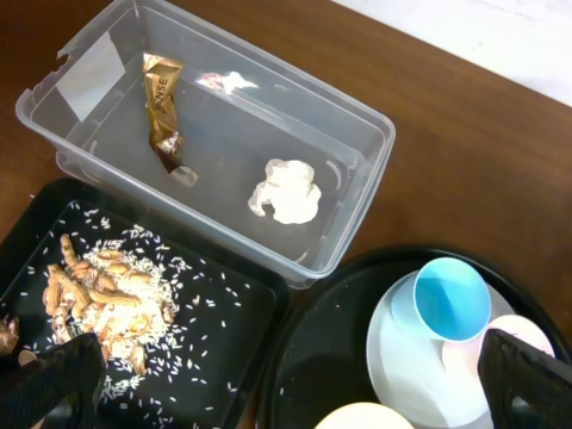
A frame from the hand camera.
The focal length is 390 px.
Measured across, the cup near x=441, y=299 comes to 3.6 in.
